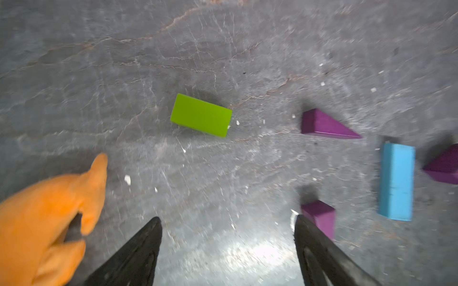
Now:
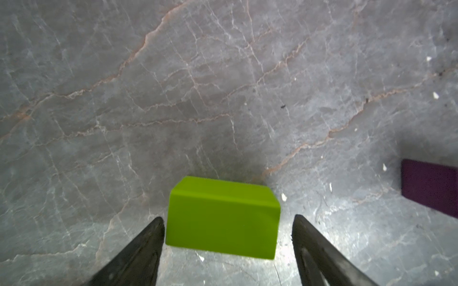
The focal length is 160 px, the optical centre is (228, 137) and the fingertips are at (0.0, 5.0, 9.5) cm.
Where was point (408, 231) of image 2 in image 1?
[302, 153]
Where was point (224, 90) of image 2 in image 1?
[213, 57]
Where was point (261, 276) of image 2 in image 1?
[217, 167]
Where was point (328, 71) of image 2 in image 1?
[270, 59]
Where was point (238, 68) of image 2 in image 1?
[223, 47]
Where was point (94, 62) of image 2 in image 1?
[141, 25]
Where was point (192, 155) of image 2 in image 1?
[189, 89]
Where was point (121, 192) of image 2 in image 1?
[141, 103]
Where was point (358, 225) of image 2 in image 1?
[276, 145]
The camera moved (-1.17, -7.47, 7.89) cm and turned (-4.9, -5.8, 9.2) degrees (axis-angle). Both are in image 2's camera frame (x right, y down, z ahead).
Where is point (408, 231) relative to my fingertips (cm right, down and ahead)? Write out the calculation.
Same point in image 1: (302, 153)
Lens distortion: small
With the camera's turn undone = (302, 153) rotated by (4.9, 5.8, -9.2) degrees = (323, 126)
Disparity in y = 126 - 231 = -105 px
Pixels from centre = 126 - 137 = -11 px
Depth = (focal length * move down - pixels from centre * move ahead) / disparity = (160 * (-7.47) - (-11) * 7.89) / (-105) = (-1195.2 - (-86.79)) / (-105) = -1108.41 / (-105) = 10.6 cm
Right of the camera: about 12.0 cm
Down from the camera: about 5.9 cm
From the fingertips = (right, down, depth) - fingertips = (12.0, 5.9, 10.6) - (0.0, 5.0, 9.5) = (12.0, 0.9, 1.1) cm
Between the fingers? no
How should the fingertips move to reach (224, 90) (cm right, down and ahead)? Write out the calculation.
Same point in image 1: (213, 57)
Lens distortion: small, but non-square pixels can throw off triangulation
Depth: about 10.9 cm
Right of the camera: about -0.3 cm
Down from the camera: about -3.0 cm
From the fingertips = (right, down, depth) - fingertips = (-0.3, -3.0, 10.9) - (0.0, 5.0, 9.5) = (-0.3, -8.0, 1.4) cm
Between the fingers? no
